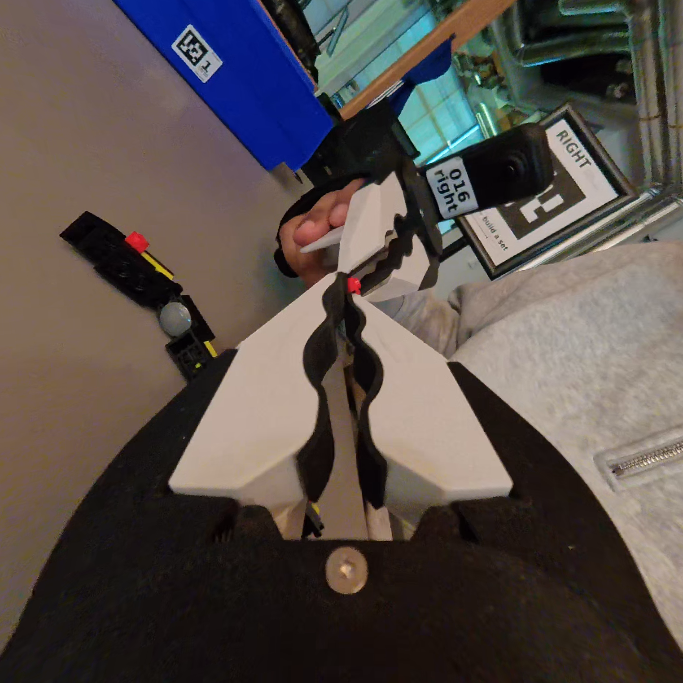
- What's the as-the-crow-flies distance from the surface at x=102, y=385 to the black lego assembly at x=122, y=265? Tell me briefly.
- Straight line: 5.2cm.
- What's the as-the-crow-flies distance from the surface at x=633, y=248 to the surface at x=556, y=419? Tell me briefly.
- Straight line: 20.4cm.
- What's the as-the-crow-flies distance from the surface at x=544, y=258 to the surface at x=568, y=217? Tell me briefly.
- Straight line: 249.4cm.
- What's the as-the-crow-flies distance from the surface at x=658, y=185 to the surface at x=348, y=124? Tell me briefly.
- Straight line: 228.8cm.
